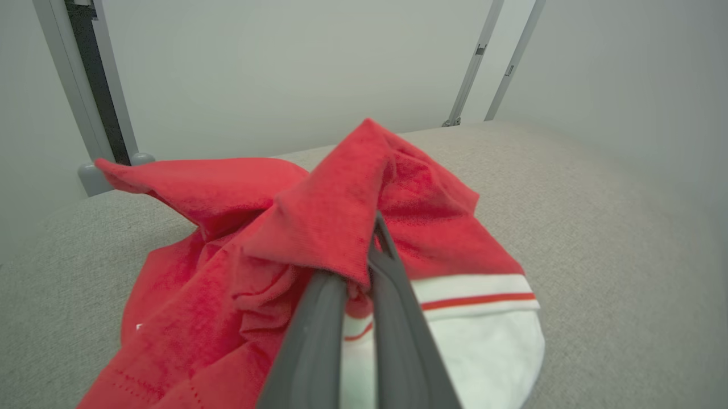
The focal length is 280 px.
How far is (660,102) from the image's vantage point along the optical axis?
0.654m

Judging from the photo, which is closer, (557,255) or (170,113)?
(557,255)

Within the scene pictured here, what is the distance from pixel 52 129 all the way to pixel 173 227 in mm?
392

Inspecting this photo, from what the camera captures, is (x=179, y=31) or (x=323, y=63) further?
(x=323, y=63)

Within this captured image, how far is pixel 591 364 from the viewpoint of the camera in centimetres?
19.1

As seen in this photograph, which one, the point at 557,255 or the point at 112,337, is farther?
the point at 557,255

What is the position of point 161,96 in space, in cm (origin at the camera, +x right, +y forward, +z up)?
(-35.8, 48.8, 19.2)

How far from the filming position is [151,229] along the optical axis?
234 mm

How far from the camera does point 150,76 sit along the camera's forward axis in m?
0.461

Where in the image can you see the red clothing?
(318, 216)

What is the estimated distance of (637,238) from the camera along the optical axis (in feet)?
1.100

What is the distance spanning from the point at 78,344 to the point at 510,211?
0.390 m

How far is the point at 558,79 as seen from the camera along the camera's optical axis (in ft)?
2.740

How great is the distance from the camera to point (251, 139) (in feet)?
2.131

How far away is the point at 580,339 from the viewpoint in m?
0.205

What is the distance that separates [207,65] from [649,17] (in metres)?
1.024

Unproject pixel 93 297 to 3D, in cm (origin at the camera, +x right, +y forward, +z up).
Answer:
(-18.3, 18.2, -6.5)

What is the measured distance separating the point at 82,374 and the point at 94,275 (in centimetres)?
7.5
